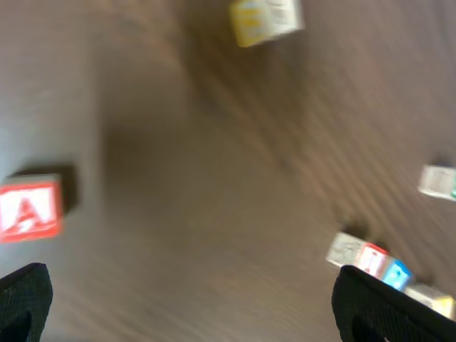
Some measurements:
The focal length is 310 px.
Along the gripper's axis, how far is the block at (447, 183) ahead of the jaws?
Roughly 7.9 in.

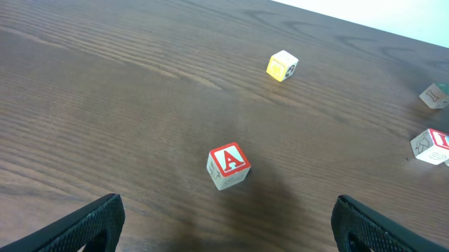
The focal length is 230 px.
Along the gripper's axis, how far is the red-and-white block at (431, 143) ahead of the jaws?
Roughly 6.7 in.

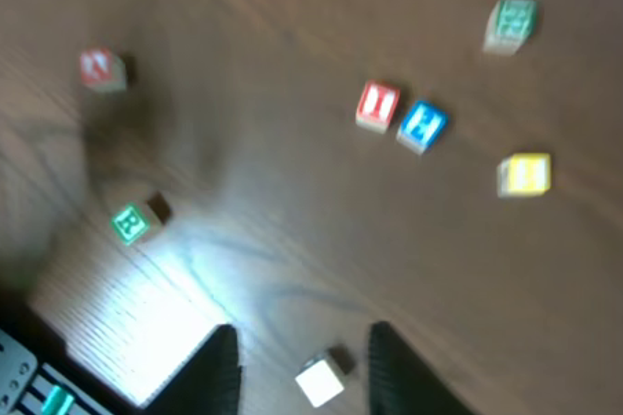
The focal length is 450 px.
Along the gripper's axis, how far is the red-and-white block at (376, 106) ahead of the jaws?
Roughly 12.5 in.

